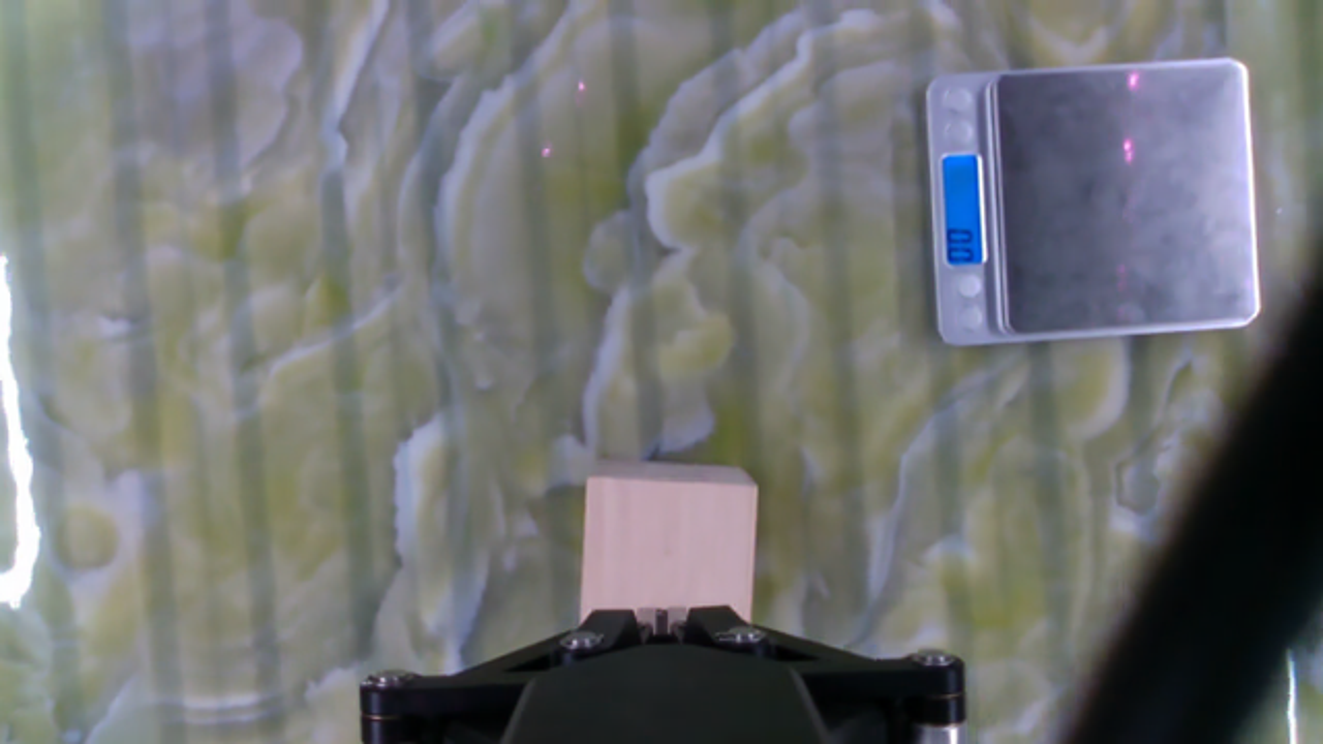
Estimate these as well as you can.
Which way should I slide the picture under the crop box to centre the blue display strip, right or left? Answer: left
To slide the block at pixel column 672, row 513 until it touches the blue display strip, which way, right or left, must the block at pixel column 672, row 513 be pushed as seen in the image? Answer: right
